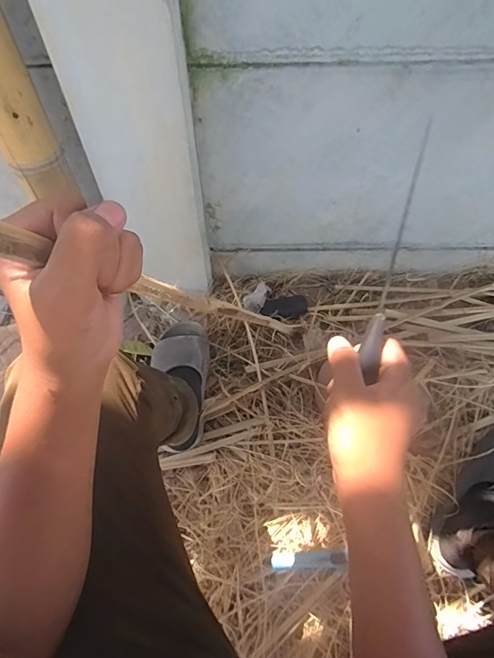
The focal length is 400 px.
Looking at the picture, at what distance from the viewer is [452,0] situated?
540 millimetres

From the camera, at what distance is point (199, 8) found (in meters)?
0.552

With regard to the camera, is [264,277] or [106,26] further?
[264,277]

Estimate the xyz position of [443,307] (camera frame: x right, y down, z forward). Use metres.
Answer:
(0.456, -0.050, 0.929)

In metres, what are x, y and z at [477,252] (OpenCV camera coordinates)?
(0.543, -0.181, 0.943)

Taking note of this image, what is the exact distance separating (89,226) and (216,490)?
67.1 centimetres

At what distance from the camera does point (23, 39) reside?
22.89 inches

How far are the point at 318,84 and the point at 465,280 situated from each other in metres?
0.605

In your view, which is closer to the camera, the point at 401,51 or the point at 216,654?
the point at 216,654

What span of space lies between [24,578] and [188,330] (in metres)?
0.664

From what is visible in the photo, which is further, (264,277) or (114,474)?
(264,277)

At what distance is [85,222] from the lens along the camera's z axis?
189 mm

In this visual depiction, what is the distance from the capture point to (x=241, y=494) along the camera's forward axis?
0.748 meters

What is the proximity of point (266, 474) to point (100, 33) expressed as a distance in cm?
73.6

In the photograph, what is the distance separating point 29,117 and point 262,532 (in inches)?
29.59

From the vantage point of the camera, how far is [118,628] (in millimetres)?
364

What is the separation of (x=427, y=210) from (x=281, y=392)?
1.618 ft

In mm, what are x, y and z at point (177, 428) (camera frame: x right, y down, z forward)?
(-116, 166, 667)

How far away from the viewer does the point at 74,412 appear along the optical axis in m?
0.260

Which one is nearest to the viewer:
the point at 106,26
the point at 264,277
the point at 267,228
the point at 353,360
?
the point at 353,360

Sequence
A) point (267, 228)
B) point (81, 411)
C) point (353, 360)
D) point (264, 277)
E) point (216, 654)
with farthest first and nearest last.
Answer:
point (264, 277)
point (267, 228)
point (216, 654)
point (353, 360)
point (81, 411)

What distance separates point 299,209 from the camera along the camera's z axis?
85.0 centimetres

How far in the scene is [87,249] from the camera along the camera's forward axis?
19.3cm
